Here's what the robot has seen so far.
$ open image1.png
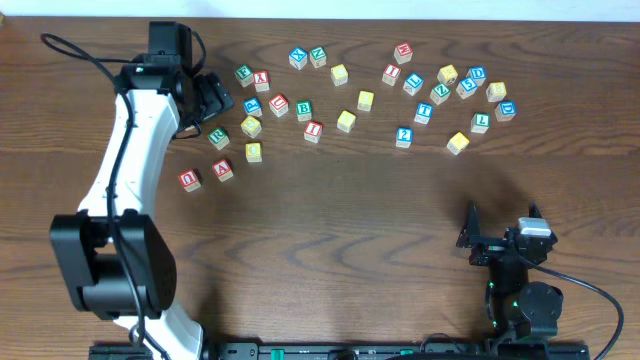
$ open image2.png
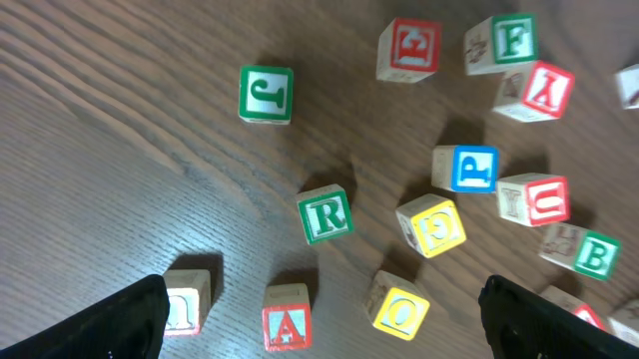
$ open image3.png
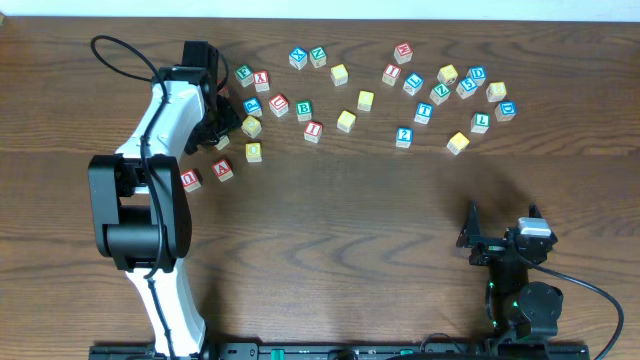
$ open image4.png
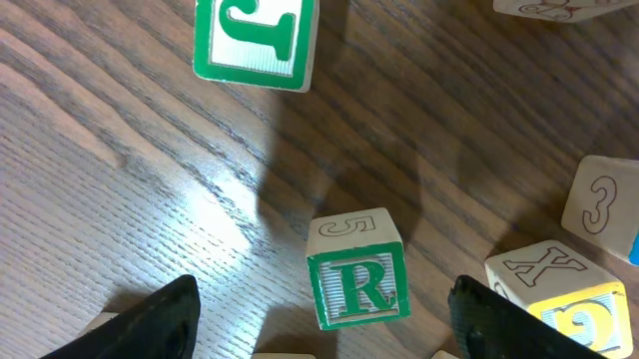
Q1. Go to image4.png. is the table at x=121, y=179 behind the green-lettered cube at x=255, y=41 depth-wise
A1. yes

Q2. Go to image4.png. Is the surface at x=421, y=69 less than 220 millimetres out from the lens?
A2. yes

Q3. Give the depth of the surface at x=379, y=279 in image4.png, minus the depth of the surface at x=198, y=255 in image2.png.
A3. -122 millimetres

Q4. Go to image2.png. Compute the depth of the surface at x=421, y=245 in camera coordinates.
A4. about 207 millimetres

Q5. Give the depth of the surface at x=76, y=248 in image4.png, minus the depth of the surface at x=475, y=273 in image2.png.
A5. -113 millimetres

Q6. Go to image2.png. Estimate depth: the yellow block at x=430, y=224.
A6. about 206 millimetres

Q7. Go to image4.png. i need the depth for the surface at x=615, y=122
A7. about 116 millimetres

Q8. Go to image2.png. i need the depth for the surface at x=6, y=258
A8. about 209 millimetres

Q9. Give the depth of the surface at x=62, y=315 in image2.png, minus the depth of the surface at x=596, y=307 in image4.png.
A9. 115 millimetres

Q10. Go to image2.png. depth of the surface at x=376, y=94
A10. about 225 millimetres

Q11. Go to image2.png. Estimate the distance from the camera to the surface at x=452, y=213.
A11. about 207 millimetres

